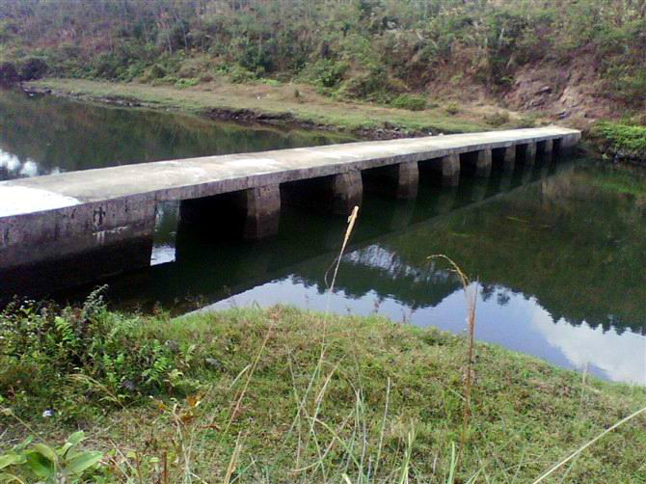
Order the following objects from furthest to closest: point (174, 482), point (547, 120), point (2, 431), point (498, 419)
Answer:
point (547, 120), point (498, 419), point (2, 431), point (174, 482)

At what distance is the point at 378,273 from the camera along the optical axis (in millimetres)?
7566

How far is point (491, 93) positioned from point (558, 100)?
290cm

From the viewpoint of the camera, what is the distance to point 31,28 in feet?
153

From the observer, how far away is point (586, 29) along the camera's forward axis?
2459cm

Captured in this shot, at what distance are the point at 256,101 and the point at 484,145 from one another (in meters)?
14.6

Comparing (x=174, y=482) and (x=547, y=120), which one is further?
(x=547, y=120)

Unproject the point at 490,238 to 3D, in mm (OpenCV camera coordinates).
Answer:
(2620, -53, 9789)

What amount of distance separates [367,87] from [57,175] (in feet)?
71.7

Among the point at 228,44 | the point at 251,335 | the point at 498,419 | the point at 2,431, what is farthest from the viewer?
the point at 228,44

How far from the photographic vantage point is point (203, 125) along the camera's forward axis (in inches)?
838

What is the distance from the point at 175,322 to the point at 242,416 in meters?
1.45

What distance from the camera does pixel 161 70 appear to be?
34594 mm

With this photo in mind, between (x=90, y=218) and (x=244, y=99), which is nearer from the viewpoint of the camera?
(x=90, y=218)

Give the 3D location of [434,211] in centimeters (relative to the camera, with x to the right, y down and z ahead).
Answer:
(200, -55, 1124)

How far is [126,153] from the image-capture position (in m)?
14.6

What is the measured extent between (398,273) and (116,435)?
5163mm

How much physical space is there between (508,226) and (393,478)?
29.6 feet

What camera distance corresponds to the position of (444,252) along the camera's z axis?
884 cm

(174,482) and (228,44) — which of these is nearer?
(174,482)

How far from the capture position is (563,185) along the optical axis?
15.2m

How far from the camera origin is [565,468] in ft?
10.1

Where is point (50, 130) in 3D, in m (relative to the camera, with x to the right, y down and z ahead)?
(-7.66, -3.13, 17.58)
